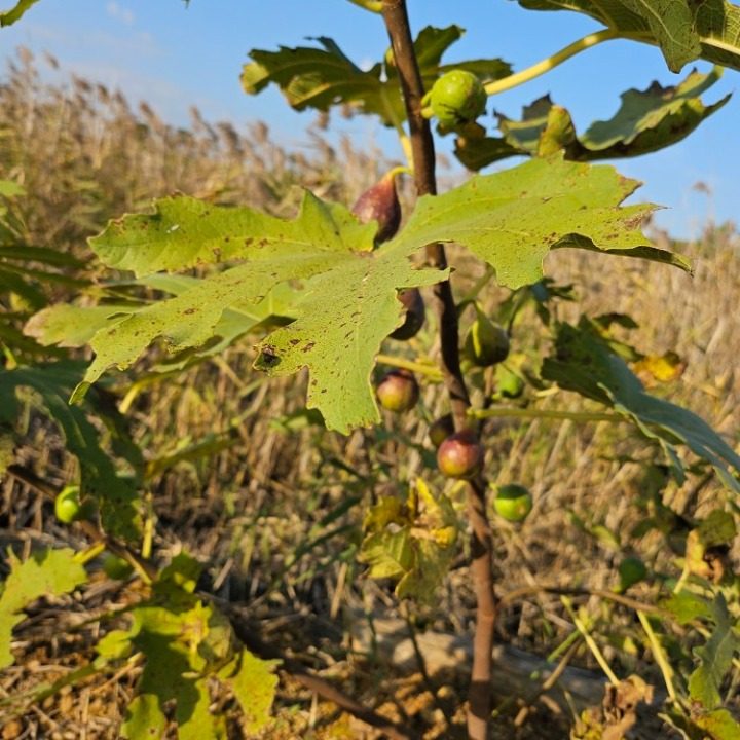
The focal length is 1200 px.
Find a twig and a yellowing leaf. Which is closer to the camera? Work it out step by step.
Twig: pixel (579, 592), depth: about 89.9 cm
Yellowing leaf: pixel (660, 367), depth: about 104.4 cm
Compare the depths: 89.9 < 104.4
Closer: twig
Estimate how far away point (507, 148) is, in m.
0.86
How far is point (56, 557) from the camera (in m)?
0.93
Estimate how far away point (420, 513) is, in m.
0.87
